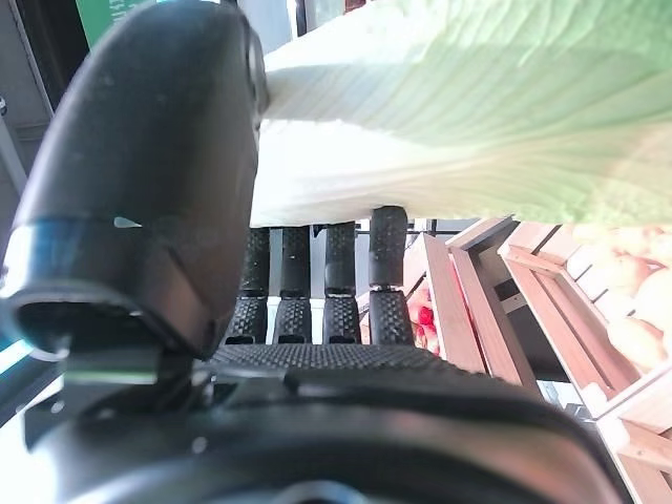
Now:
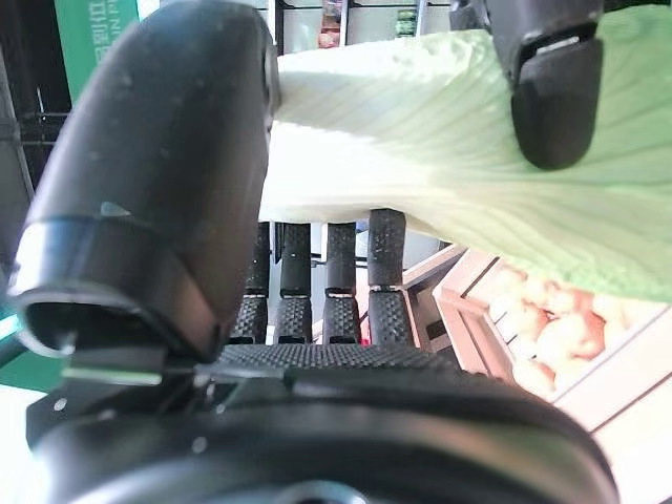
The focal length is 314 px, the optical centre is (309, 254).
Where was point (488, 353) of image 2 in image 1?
[571, 312]
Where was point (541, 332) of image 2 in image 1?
[640, 285]
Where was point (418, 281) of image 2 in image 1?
[480, 240]
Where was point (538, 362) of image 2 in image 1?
[637, 320]
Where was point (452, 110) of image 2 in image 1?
moved
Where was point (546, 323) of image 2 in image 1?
[648, 275]
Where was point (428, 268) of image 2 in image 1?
[490, 225]
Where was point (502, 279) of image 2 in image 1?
[584, 230]
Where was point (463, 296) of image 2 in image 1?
[535, 253]
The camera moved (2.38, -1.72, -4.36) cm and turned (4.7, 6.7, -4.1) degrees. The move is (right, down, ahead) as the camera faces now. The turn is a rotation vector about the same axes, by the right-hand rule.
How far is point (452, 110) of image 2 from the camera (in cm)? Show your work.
Same point in image 1: it moved, so can't triangulate
Depth ≈ 9.7 cm
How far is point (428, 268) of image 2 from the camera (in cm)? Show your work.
Same point in image 1: (490, 225)
Lens distortion: small
Corrected for the turn = (490, 225) rotated by (-4.7, -6.7, 4.1) degrees = (444, 263)
Shift in x = 444 - 428 = 16 px
Pixels from centre = 444 - 309 = 135 px
Depth = (focal length × move right - pixels from centre × move ahead) / shift = (314 × 2.38 - 135 × (-4.36)) / 16 = (747.32 - (-588.6)) / 16 = 1335.92 / 16 = 83.5 cm
